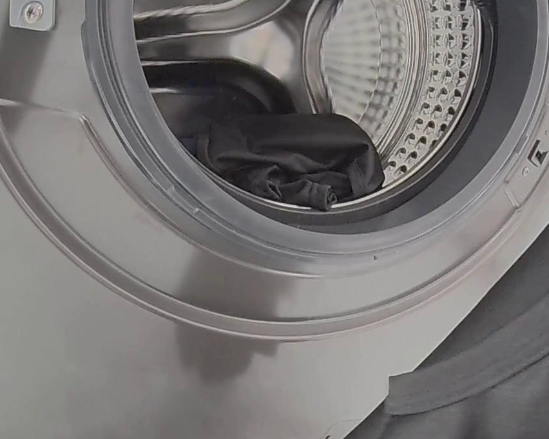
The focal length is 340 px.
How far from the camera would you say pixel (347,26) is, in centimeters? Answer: 47.0 centimeters
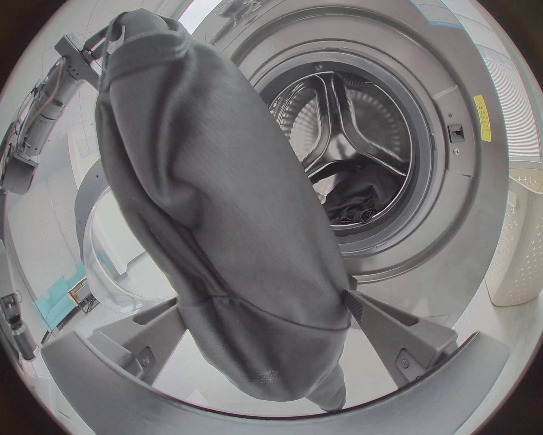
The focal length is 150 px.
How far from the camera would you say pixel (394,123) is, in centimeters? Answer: 29.5 centimeters
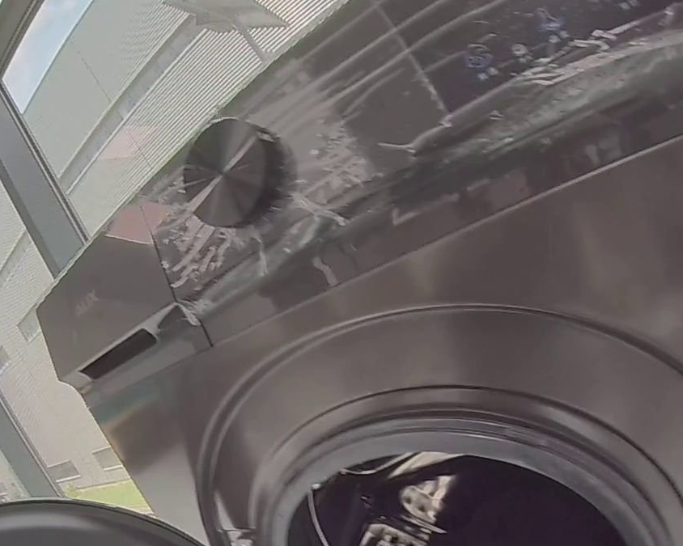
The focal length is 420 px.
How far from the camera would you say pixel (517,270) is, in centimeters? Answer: 20.1 centimeters
